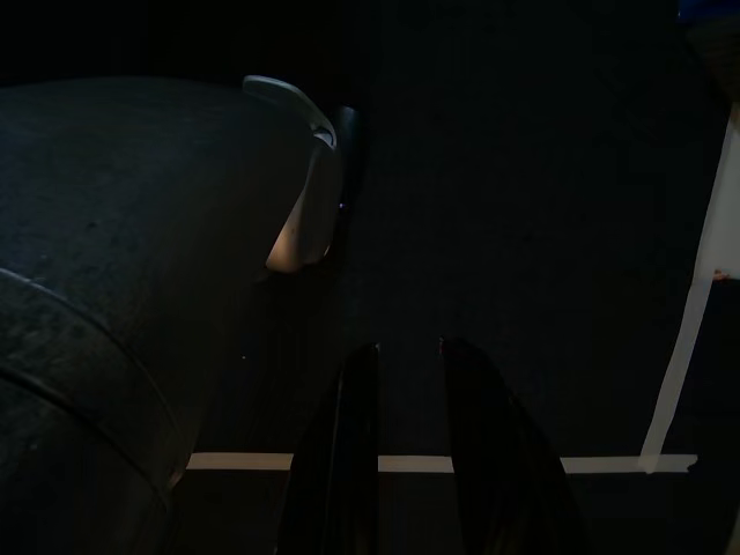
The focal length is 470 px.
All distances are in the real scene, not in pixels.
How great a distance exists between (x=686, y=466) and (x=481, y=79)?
69.4cm

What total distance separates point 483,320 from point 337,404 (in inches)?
23.16

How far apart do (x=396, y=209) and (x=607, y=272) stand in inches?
12.02

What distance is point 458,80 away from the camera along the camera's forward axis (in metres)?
0.55

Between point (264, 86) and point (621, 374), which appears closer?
point (264, 86)

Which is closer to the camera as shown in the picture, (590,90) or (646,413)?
(590,90)

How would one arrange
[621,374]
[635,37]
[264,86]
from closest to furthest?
[264,86] → [635,37] → [621,374]

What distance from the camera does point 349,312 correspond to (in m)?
0.64

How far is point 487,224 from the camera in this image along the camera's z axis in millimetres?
605

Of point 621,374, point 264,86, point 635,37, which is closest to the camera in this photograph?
point 264,86

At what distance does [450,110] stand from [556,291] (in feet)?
0.94

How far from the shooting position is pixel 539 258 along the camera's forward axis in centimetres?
62.2

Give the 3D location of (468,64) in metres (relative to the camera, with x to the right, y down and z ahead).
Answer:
(0.117, -0.242, 0.546)

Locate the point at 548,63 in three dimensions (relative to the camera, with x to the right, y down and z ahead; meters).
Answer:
(0.212, -0.245, 0.548)

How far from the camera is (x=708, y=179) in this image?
0.60m

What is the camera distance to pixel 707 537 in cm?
78.7

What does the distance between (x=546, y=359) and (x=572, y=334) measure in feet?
0.17

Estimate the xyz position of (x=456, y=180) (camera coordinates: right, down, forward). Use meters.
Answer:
(0.109, -0.112, 0.587)

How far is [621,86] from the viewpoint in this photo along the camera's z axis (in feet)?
1.83

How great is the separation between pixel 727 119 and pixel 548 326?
0.34 metres

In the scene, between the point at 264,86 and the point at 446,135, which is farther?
the point at 446,135

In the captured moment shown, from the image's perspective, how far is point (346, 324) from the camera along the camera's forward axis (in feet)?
2.10

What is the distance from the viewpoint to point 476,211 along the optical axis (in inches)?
23.58
